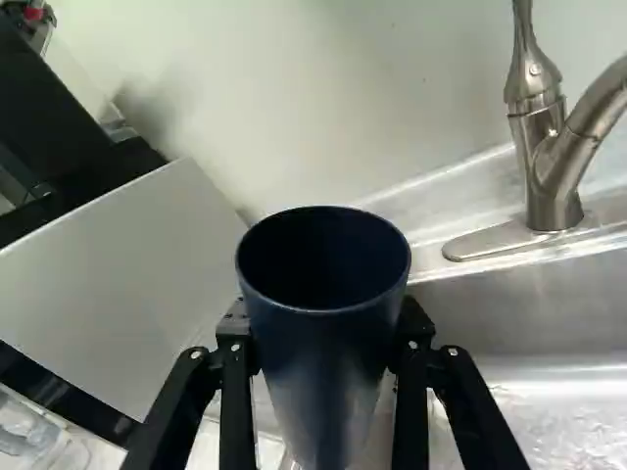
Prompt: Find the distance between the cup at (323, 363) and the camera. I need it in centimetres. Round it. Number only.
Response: 10

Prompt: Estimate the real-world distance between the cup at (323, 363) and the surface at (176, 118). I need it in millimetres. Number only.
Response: 566

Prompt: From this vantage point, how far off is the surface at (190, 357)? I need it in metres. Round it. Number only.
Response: 0.12

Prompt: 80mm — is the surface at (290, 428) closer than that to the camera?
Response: no

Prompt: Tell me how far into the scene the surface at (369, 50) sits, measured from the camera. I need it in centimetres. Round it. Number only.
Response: 32

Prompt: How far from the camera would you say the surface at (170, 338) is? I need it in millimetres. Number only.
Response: 332

